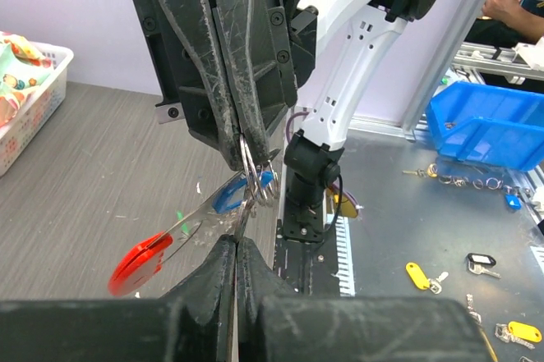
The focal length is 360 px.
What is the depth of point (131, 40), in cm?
80.0
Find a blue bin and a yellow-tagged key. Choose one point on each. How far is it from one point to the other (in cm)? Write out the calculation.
Blue bin: at (497, 126), depth ≈ 71.4 cm
Yellow-tagged key: at (522, 330), depth ≈ 52.1 cm
Gap across the image ≈ 35.8 cm
Depth gap = 71.4 − 52.1 = 19.3 cm
Distance = √(gap across the image² + depth gap²) = √(35.8² + 19.3²) = 40.7 cm
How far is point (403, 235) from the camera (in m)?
0.631
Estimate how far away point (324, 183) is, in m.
0.571
